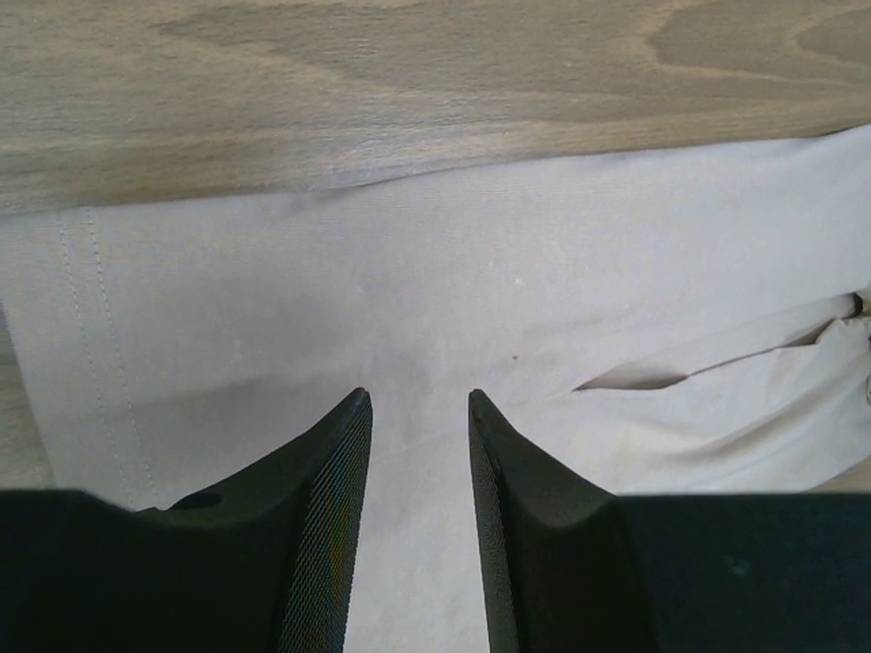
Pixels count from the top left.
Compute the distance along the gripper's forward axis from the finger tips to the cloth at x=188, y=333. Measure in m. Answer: 0.024 m
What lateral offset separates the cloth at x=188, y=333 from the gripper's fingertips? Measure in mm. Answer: 71 mm to the left
